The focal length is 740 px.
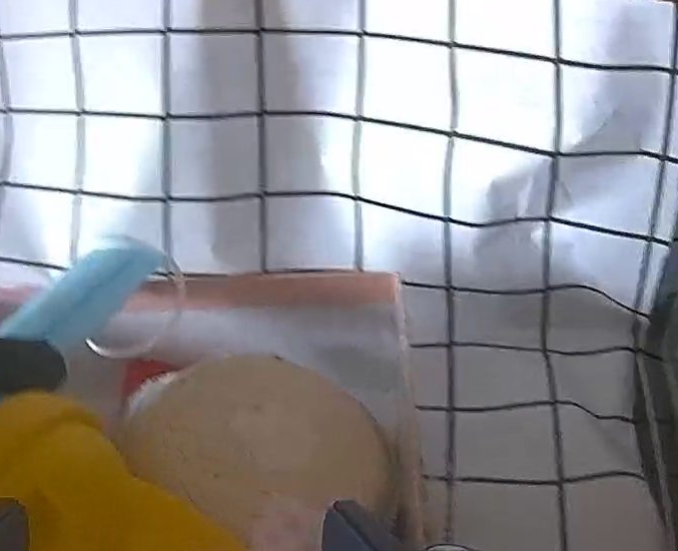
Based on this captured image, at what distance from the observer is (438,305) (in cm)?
35.9

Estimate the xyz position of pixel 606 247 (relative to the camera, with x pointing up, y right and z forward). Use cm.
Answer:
(1.3, 11.7, 31.8)

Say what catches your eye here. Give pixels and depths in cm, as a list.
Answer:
- box (399, 364): 26.2 cm
- round beige ball (263, 434): 22.0 cm
- mask (63, 304): 24.7 cm
- yellow toy (63, 494): 18.5 cm

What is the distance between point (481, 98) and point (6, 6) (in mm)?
222

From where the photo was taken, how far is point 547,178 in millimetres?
305

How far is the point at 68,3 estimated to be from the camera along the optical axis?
32.0 centimetres

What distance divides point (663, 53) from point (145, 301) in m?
0.23

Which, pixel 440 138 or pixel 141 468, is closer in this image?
pixel 141 468

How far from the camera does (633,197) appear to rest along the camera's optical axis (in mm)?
300

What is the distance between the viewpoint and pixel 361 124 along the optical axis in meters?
0.34

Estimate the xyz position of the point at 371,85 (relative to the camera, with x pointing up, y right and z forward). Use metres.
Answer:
(0.083, 0.016, 0.332)

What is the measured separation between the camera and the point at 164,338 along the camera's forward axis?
0.31 m

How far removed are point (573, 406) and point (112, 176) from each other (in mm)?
230

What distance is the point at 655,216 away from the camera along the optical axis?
30.0cm

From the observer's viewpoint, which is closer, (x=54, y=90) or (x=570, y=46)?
(x=570, y=46)

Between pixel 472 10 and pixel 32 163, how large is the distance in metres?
0.22

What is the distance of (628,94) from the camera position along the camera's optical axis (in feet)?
0.89

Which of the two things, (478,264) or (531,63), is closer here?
(531,63)
